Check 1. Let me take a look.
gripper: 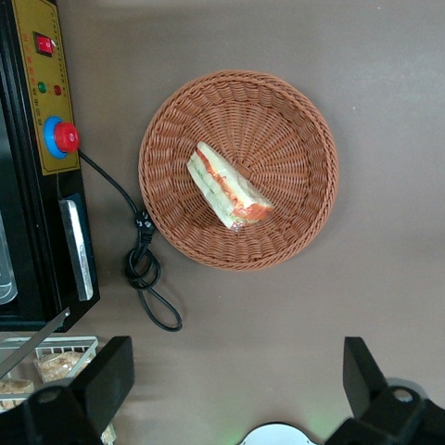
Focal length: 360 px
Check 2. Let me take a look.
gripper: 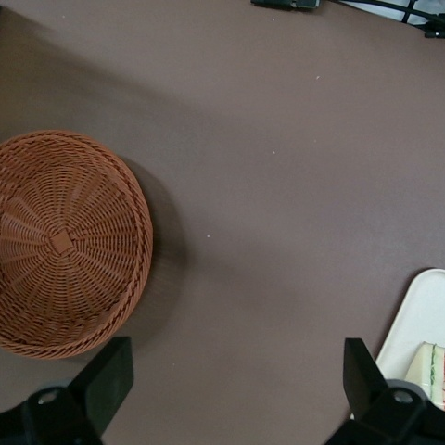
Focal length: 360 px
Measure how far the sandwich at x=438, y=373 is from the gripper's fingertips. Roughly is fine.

35 centimetres.

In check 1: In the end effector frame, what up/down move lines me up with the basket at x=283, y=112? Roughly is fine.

16 centimetres up.

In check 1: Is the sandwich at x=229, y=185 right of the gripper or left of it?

Left.

